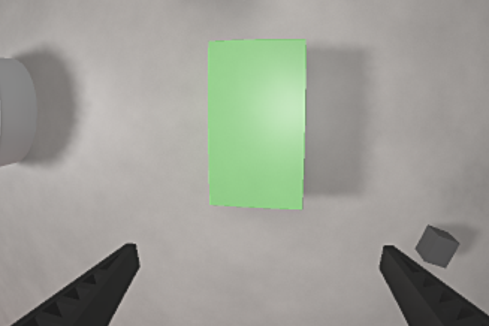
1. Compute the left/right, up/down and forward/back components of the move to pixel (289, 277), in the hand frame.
23 millimetres to the right / 87 millimetres down / 106 millimetres forward
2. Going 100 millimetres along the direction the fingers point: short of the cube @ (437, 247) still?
no
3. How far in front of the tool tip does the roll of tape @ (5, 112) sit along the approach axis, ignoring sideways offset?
about 105 millimetres
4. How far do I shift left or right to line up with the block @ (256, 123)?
2 millimetres to the left
